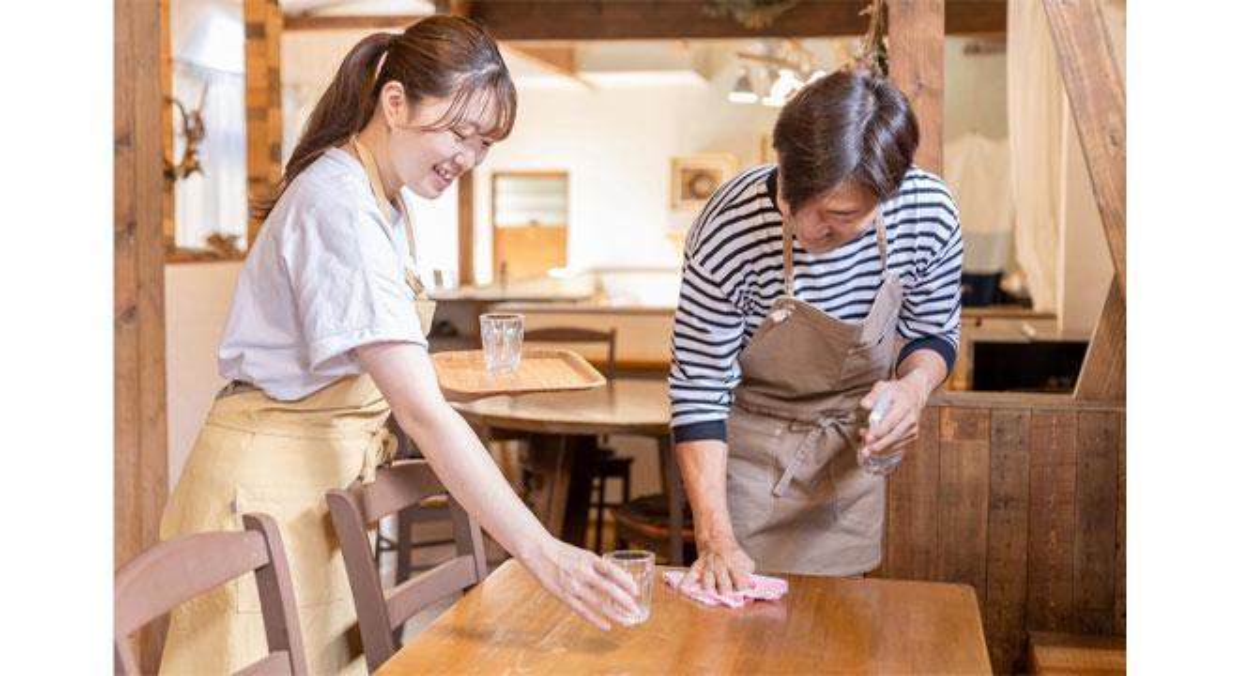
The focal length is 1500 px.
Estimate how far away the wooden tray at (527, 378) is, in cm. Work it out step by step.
Endpoints: (437, 377), (597, 369)
True size ≈ 34.2 cm
Size in the image = sqrt((597 - 437)^2 + (377 - 369)^2) = 160 px
Distance = focal length * true size / size in the image = 1500 * 34.2 / 160 = 320.6 cm
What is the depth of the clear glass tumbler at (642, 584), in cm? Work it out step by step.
Endpoints: (615, 550), (644, 621)
True size ≈ 9.2 cm
Size in the image = sqrt((644 - 615)^2 + (621 - 550)^2) = 77 px
Distance = focal length * true size / size in the image = 1500 * 9.2 / 77 = 179.2 cm
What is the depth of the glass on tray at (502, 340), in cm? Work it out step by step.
Endpoints: (502, 312), (502, 374)
True size ≈ 13.5 cm
Size in the image = 374 - 312 = 62 px
Distance = focal length * true size / size in the image = 1500 * 13.5 / 62 = 326.6 cm
